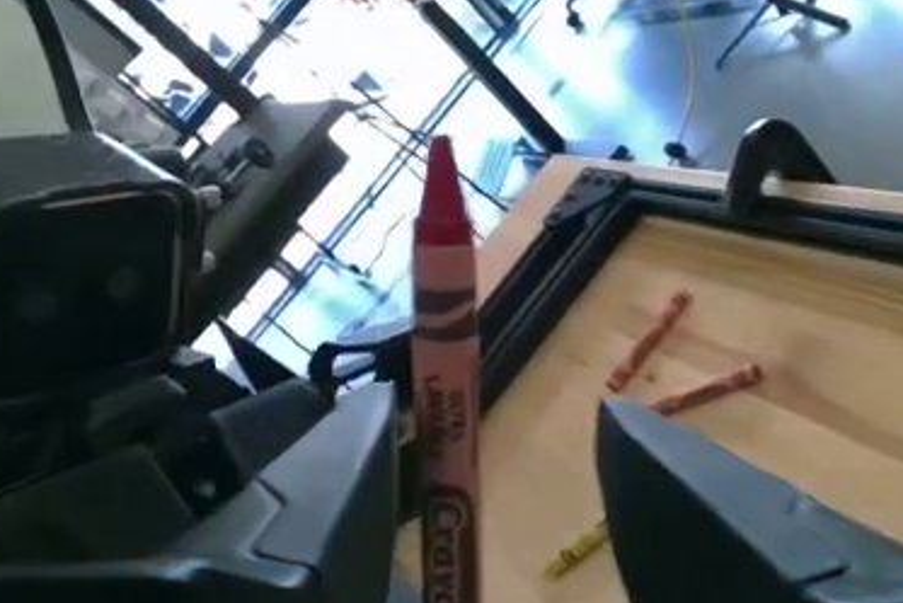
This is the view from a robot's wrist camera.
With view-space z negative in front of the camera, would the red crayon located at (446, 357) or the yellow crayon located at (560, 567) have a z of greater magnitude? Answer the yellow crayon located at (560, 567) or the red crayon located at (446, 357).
the yellow crayon
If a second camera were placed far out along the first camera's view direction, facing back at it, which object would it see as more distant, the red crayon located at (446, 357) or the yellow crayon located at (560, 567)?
the red crayon
